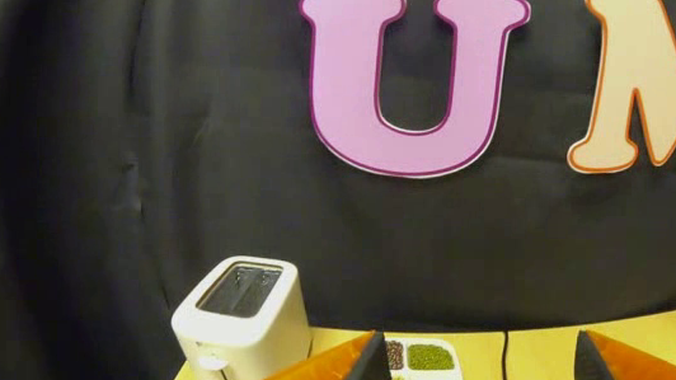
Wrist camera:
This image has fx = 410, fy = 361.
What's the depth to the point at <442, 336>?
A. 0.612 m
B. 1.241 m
A. 0.612 m
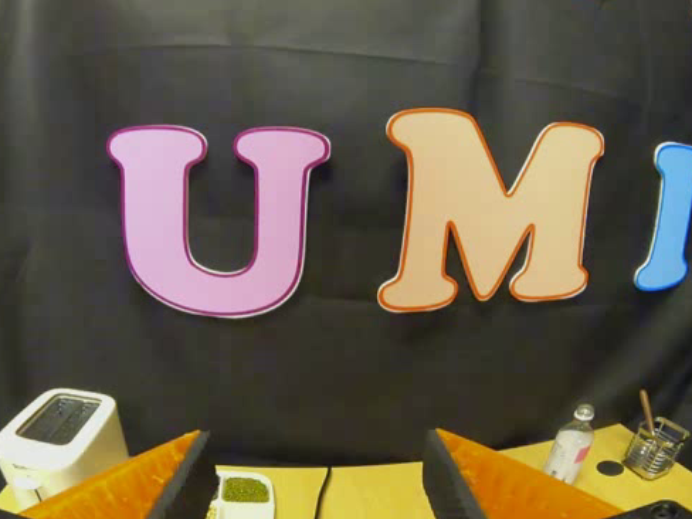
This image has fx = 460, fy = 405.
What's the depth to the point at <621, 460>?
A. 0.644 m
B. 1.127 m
A. 0.644 m
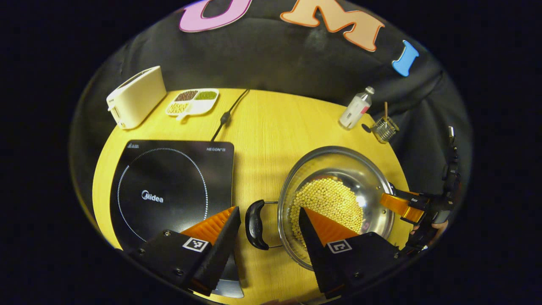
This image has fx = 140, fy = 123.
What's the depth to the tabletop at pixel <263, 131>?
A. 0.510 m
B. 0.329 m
B. 0.329 m
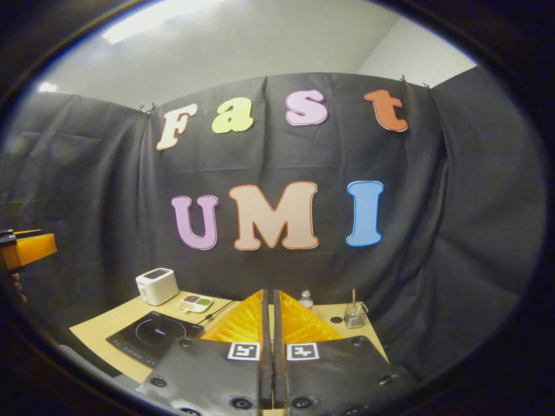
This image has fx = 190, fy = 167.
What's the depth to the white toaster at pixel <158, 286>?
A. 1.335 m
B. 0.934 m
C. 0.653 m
C. 0.653 m
